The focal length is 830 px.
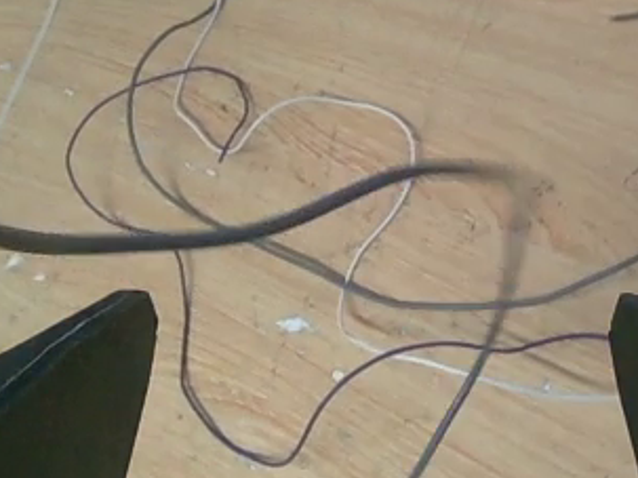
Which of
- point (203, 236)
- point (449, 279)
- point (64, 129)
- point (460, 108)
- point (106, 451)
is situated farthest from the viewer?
point (64, 129)

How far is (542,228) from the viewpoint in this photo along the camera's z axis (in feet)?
1.185

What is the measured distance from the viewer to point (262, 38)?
1.573 ft

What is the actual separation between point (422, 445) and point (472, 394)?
0.096 ft

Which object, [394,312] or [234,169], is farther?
[234,169]

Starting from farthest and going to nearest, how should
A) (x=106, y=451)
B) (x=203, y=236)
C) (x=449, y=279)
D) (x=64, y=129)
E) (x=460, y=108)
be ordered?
(x=64, y=129), (x=203, y=236), (x=460, y=108), (x=449, y=279), (x=106, y=451)

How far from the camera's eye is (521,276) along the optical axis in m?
0.356

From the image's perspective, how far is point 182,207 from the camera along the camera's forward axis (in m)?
0.447

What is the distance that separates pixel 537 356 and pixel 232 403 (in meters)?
0.141

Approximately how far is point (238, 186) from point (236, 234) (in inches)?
1.13

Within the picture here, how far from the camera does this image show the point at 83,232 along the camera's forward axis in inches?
18.40

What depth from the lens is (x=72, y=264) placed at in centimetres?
46.1

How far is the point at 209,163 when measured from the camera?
0.454 m

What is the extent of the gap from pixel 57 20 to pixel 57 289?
20.3 cm

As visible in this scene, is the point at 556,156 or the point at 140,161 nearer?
the point at 556,156

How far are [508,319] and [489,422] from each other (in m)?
0.045

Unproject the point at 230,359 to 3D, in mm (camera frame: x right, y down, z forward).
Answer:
(-44, 56, 396)

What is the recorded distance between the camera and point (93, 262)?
0.455 meters

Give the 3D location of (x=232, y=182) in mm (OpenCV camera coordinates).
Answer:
(-48, -31, 442)

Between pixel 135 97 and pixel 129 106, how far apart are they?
0.050 metres

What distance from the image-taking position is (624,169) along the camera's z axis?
0.357 metres

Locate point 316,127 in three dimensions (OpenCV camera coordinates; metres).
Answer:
(-0.004, -0.060, 0.436)

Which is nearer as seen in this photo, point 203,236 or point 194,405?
point 194,405
